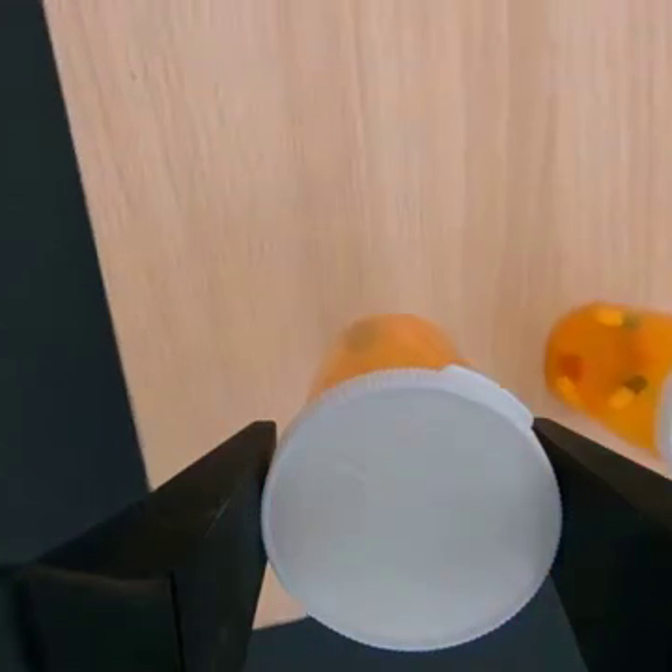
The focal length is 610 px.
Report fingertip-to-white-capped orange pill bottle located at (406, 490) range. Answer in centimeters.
2.3 centimeters

